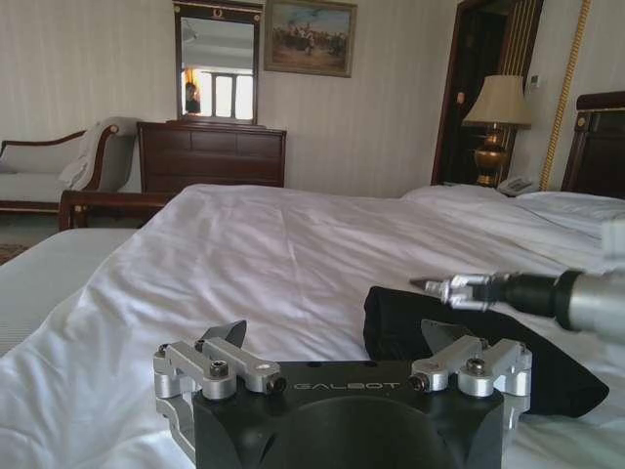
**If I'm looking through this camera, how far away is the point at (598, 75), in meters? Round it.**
2.10 m

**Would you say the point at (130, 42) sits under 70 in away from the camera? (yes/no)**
no

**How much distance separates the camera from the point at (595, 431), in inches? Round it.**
17 in

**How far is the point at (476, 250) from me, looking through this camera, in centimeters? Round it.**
102 cm

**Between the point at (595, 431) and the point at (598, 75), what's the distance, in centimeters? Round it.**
235 cm

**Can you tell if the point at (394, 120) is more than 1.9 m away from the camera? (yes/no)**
yes

